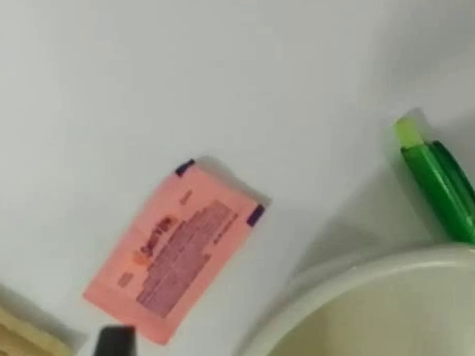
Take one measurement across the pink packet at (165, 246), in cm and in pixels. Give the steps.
Real span ~ 3.5 cm
Opposite edges: (132, 222), (212, 279)
Span in pixels = sqrt((212 - 132)**2 + (279 - 222)**2) = 98 px
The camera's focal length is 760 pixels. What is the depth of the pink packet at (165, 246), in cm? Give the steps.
Distance from the camera = focal length * real span / span in pixels = 760 * 3.5 / 98 = 27.1 cm
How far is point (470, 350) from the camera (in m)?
0.282
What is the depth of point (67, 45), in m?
0.232
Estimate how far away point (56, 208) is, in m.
0.252
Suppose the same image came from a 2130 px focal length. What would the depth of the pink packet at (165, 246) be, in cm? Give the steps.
Distance from the camera = focal length * real span / span in pixels = 2130 * 3.5 / 98 = 76.1 cm
